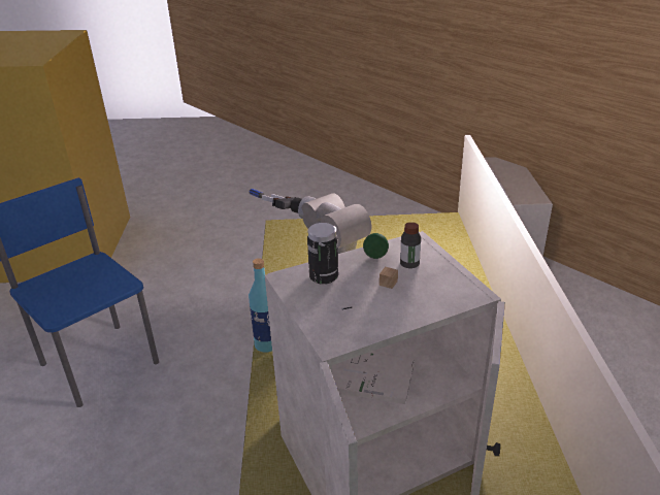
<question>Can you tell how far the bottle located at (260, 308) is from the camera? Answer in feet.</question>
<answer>5.8 feet.</answer>
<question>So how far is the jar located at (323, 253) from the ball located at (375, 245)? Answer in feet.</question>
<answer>That's roughly 0.5 feet.</answer>
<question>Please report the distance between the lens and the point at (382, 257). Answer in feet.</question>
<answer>The point at (382, 257) sits about 4.5 feet away.</answer>
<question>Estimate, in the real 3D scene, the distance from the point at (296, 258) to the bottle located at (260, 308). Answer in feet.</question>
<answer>That's roughly 1.8 feet.</answer>
